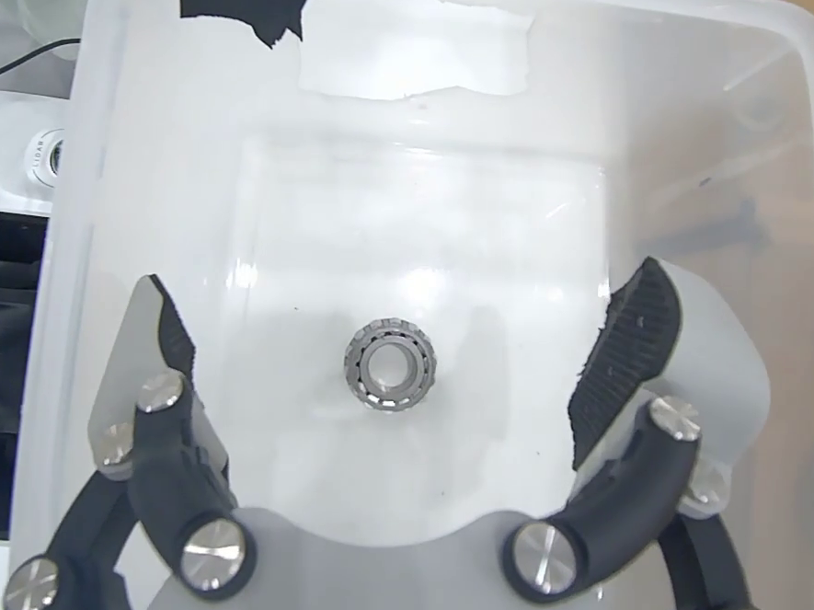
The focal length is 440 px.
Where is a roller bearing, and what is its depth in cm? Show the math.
Location: (388, 366)
Endpoints: (390, 318), (390, 411)
Apparent size = 411 - 318 = 93 px
Actual size ≈ 3.6 cm
Depth = focal length × actual size / apparent size = 440 × 3.6 / 93 = 17.0 cm
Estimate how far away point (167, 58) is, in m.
0.13
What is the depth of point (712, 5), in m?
0.11
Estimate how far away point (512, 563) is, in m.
0.05
